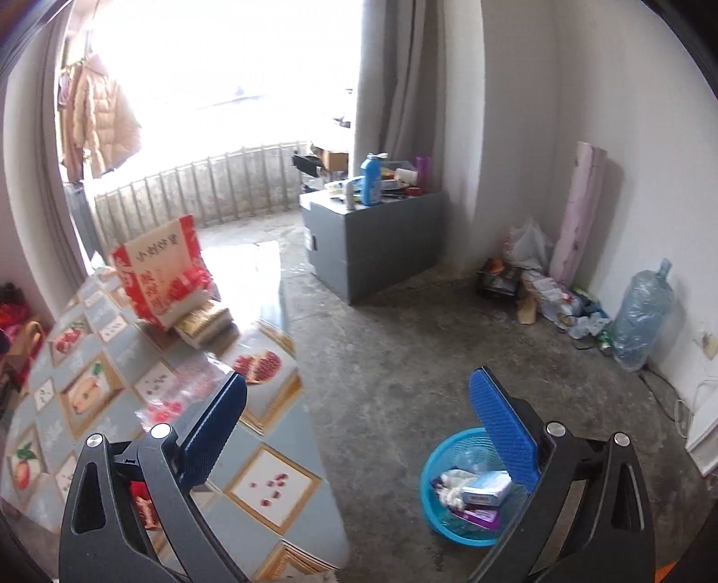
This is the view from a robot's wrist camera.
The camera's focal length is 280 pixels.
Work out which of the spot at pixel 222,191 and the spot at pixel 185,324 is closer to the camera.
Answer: The closer one is the spot at pixel 185,324.
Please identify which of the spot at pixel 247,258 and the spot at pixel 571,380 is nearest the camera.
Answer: Pretty sure it's the spot at pixel 247,258.
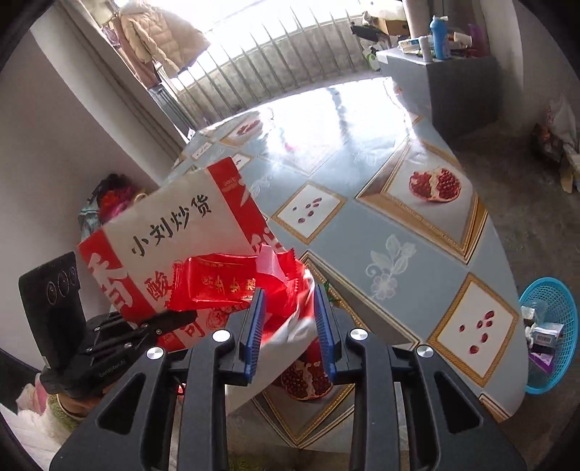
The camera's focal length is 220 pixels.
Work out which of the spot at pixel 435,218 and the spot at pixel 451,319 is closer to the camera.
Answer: The closer one is the spot at pixel 451,319.
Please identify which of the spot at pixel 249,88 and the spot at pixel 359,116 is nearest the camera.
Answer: Pretty sure it's the spot at pixel 359,116.
